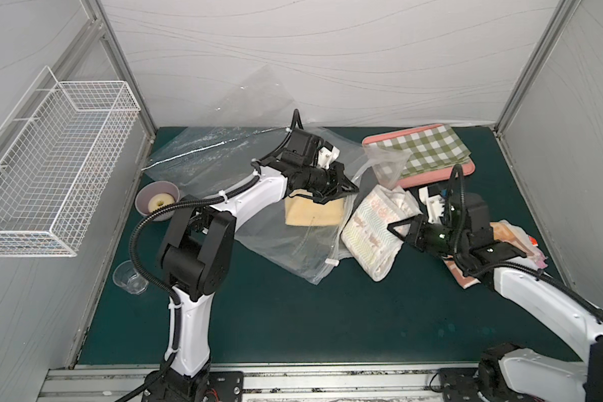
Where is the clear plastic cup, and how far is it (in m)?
(125, 276), 0.881 m
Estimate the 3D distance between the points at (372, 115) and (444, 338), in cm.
69.6
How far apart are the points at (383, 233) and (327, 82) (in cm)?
52.4
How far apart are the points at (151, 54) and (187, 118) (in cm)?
25.0
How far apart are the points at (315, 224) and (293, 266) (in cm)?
11.5
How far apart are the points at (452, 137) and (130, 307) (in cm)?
102.9
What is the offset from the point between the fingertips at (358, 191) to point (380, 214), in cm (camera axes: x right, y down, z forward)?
4.8, 5.2, -2.1
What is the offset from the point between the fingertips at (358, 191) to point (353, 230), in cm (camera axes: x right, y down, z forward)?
-1.2, 9.8, 1.7
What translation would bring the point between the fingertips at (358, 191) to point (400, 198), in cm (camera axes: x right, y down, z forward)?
9.3, 1.2, -3.7
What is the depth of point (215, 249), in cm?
52.3
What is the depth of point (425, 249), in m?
0.763
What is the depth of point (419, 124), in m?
1.253
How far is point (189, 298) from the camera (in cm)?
55.3
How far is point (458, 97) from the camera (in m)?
1.201
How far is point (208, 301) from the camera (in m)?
0.591
